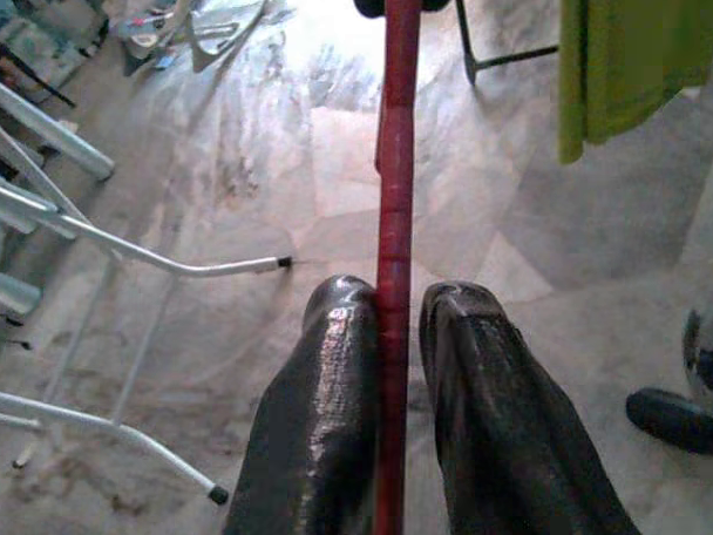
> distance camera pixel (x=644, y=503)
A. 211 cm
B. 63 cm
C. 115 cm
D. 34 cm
B
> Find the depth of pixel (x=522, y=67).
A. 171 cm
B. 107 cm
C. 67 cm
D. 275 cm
B
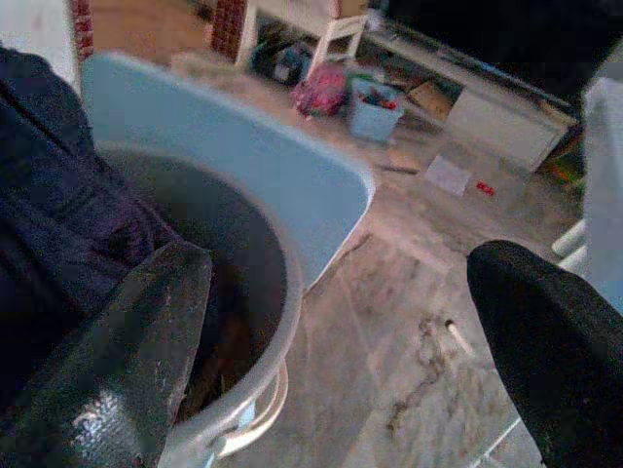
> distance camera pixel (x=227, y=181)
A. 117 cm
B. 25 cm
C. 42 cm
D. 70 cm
C
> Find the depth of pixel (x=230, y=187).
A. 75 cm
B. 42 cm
B
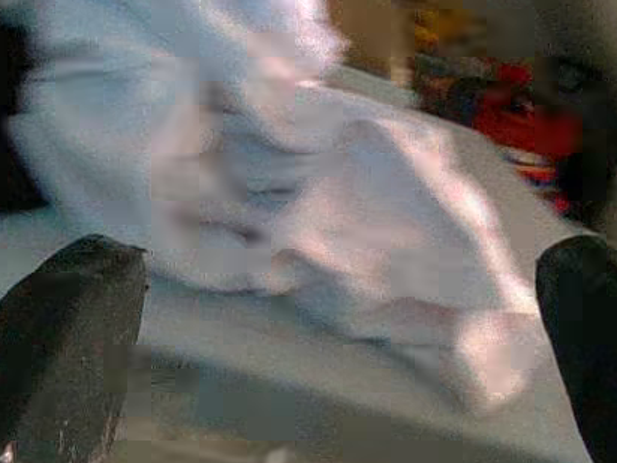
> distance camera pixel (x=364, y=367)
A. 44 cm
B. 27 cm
B
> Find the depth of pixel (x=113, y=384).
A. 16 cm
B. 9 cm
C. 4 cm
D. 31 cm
B
